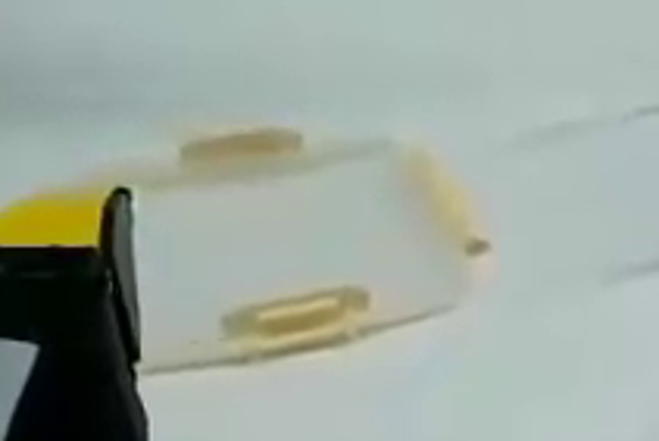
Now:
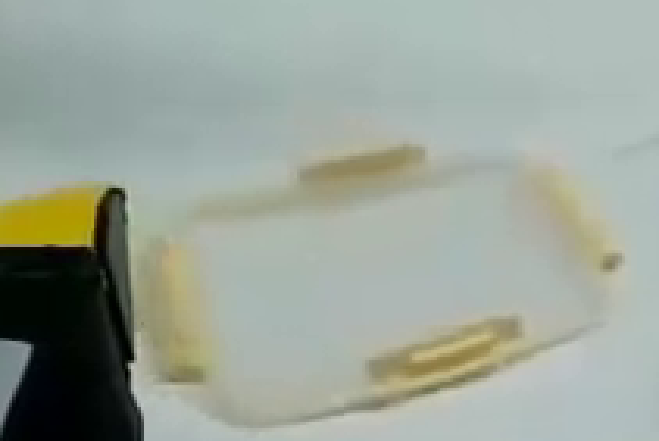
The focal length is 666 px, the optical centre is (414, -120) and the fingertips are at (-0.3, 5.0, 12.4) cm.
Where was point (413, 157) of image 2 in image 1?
[290, 142]
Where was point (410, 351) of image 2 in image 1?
[256, 310]
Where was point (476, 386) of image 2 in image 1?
[331, 351]
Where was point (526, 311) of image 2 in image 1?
[376, 284]
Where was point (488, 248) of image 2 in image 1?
[357, 227]
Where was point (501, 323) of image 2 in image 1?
[348, 292]
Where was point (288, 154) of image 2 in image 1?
[180, 137]
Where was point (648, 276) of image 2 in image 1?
[516, 266]
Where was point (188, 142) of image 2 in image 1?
[97, 126]
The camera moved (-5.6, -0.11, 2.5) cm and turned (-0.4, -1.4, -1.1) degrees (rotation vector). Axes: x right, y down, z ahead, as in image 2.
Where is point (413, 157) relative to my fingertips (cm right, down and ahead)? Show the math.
Match in image 1: (290, 142)
Lens distortion: too large to triangulate
Depth ≈ 28.3 cm
Right of the camera ≈ 0.0 cm
Down from the camera ≈ 12.6 cm
Offset = (right, down, depth) - fingertips = (0.0, 12.6, 28.3) - (-0.3, 5.0, 12.4) = (0.3, 7.6, 15.9) cm
Would closing now pinch that exact spot? no
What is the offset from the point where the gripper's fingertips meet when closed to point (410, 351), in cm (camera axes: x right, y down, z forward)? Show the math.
Match in image 1: (256, 310)
Lens distortion: too large to triangulate
Depth ≈ 18.6 cm
Right of the camera ≈ -0.1 cm
Down from the camera ≈ 16.1 cm
Offset = (right, down, depth) - fingertips = (-0.1, 16.1, 18.6) - (-0.3, 5.0, 12.4) = (0.2, 11.1, 6.2) cm
Would closing now pinch that exact spot? no
